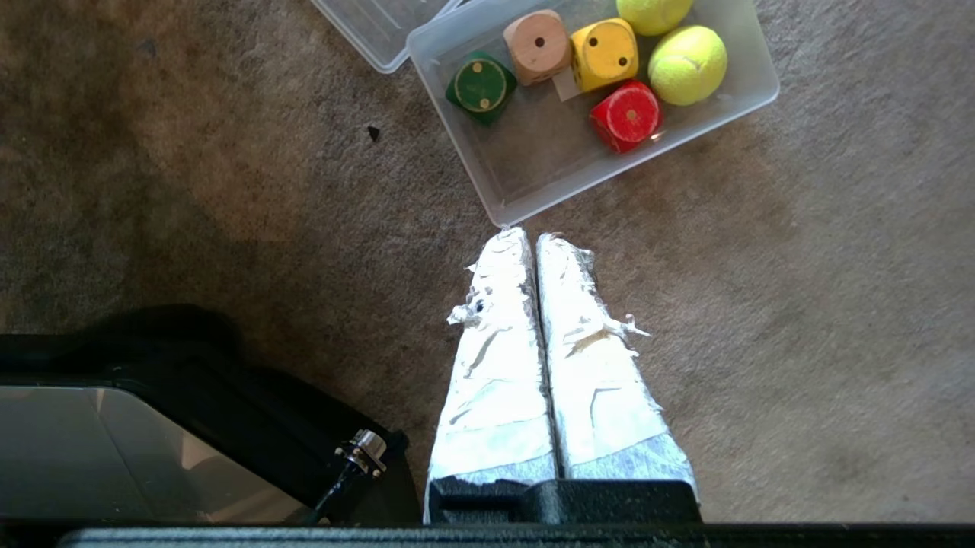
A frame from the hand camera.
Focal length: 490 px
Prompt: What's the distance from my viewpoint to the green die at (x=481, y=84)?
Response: Depth: 42.7 centimetres.

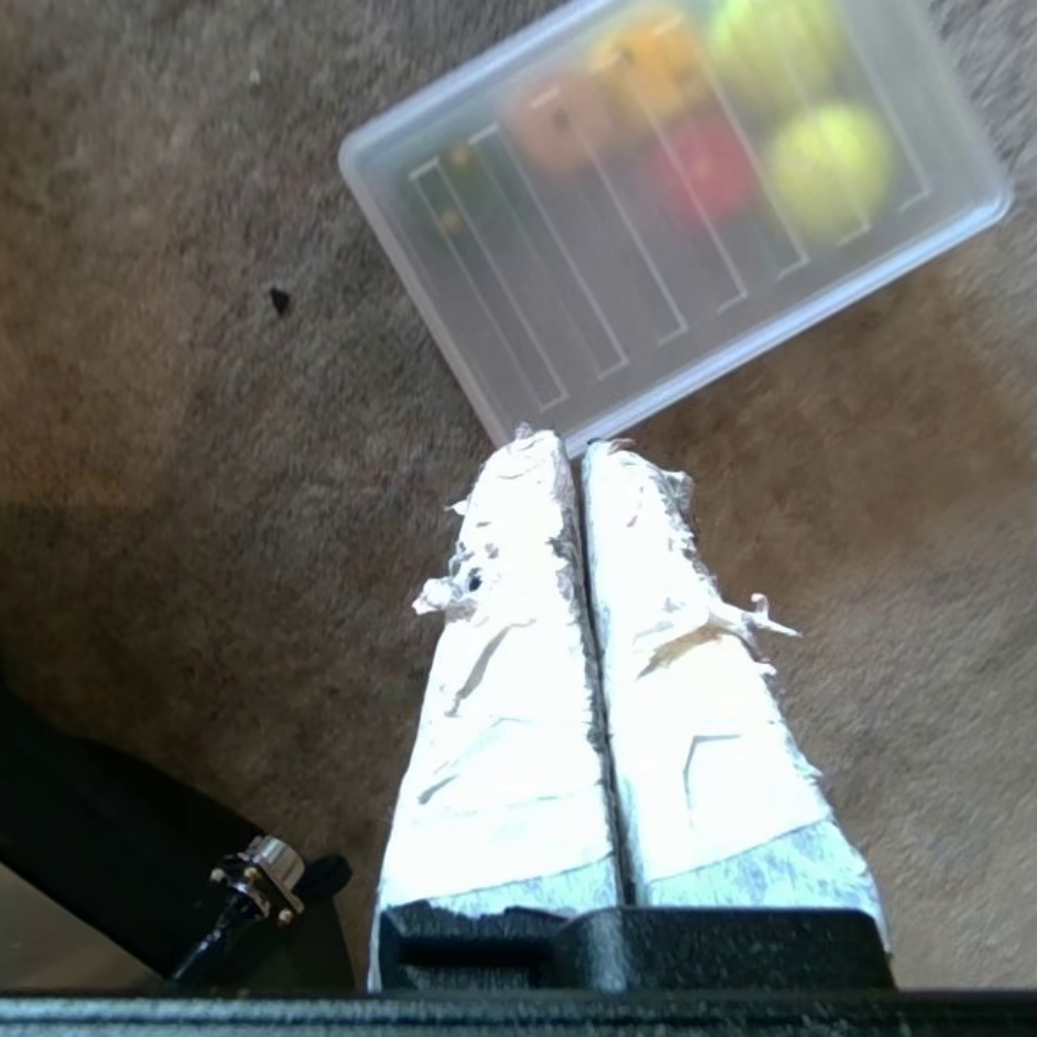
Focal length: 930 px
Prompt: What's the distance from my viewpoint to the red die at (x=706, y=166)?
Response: Depth: 45.3 centimetres.

